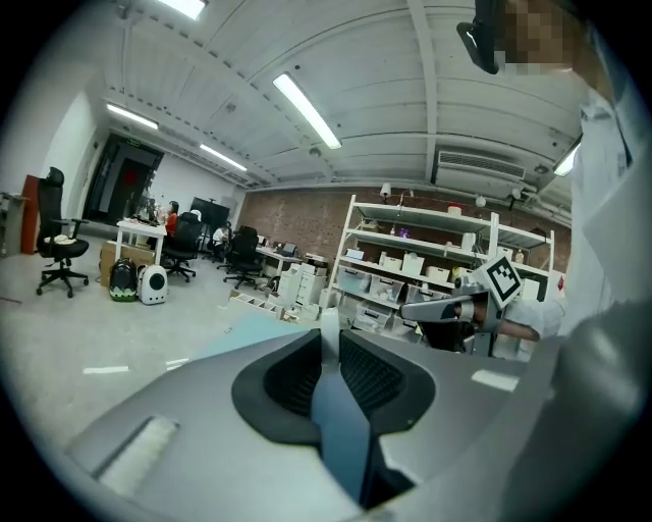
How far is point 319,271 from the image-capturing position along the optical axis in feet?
8.598

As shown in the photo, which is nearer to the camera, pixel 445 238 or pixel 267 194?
pixel 445 238

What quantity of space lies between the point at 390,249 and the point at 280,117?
9.008 feet

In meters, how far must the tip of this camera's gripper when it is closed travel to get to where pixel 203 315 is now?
1.955

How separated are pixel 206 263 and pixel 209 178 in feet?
8.763

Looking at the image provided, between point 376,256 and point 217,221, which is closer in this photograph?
point 376,256

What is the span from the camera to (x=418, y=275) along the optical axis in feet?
5.739

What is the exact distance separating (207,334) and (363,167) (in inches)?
140.14

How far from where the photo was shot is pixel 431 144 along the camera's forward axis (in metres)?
1.562

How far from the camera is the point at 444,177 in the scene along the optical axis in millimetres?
2039

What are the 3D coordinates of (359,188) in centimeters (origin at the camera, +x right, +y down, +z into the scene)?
(62.8, -140.8, 298.1)

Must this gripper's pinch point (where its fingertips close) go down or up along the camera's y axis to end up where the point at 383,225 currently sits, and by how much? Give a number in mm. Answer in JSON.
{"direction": "up", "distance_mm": 574}

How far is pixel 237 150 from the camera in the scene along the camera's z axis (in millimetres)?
2897

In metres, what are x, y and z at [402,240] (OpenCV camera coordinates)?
(0.956, -0.212, 1.862)

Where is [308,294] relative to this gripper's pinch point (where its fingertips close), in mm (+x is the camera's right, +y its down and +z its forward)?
(-345, 572, 2390)

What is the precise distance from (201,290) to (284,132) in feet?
9.304

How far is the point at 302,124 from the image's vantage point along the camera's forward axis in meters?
2.005

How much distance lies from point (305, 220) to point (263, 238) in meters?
1.230

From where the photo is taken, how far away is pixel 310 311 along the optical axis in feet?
7.134

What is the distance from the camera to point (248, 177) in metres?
4.094

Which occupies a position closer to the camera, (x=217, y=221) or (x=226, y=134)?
(x=226, y=134)

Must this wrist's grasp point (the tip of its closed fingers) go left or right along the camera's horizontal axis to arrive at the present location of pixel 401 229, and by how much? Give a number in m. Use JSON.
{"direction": "right", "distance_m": 1.017}

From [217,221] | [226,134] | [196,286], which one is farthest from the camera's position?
[217,221]

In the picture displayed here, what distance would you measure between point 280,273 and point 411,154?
3.079m

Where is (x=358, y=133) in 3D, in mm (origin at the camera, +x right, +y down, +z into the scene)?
(453, -1898, 1971)

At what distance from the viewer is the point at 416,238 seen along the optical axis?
2241mm

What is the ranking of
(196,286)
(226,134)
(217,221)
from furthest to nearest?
(217,221), (226,134), (196,286)
